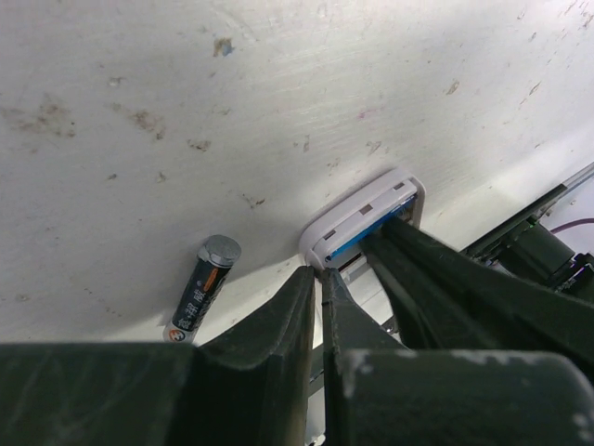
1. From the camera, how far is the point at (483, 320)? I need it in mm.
125
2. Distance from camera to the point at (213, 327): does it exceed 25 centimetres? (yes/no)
No
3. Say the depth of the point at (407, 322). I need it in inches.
5.7
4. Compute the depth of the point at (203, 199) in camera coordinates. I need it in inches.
4.1
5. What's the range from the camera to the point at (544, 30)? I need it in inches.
5.9
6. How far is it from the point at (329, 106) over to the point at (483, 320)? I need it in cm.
8.3
